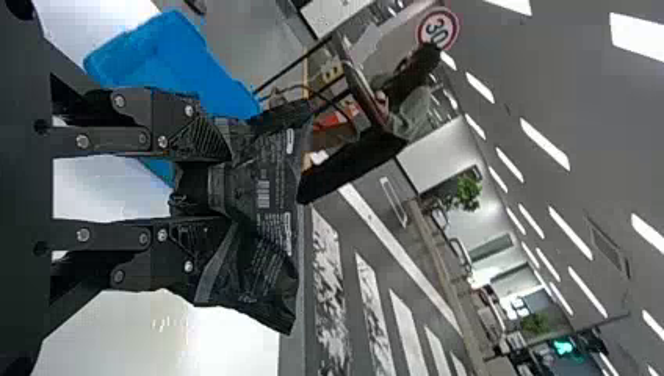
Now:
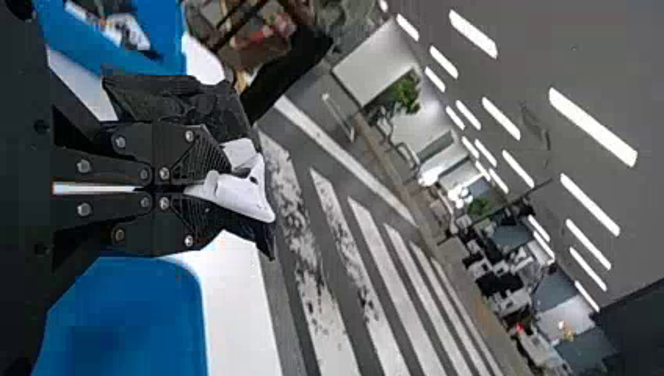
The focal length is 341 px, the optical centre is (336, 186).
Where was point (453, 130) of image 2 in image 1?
[512, 234]
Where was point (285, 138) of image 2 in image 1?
[336, 217]
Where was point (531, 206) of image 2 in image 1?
[602, 340]
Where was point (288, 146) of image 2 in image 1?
[338, 227]
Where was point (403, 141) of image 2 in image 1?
[456, 237]
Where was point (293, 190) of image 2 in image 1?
[335, 273]
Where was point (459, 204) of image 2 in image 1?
[511, 315]
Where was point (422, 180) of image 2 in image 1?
[471, 281]
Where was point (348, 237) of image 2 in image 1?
[383, 337]
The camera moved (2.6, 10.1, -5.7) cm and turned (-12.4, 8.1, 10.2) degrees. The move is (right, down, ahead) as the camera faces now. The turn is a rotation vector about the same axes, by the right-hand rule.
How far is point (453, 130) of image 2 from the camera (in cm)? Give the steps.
Match in image 1: (512, 234)
Lens distortion: small
With the camera's turn undone = (512, 234) rotated by (12.4, -8.1, -10.2) degrees = (454, 133)
Disparity in y = 133 - 130 = 3 px, too small to triangulate
Depth by eye ≈ 661.3 cm
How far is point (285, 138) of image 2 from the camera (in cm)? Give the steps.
Match in image 1: (336, 217)
Lens distortion: small
With the camera's turn undone = (336, 217) rotated by (12.4, -8.1, -10.2) degrees = (286, 147)
Disparity in y = 147 - 138 = 9 px, too small to triangulate
Depth by eye ≈ 348.9 cm
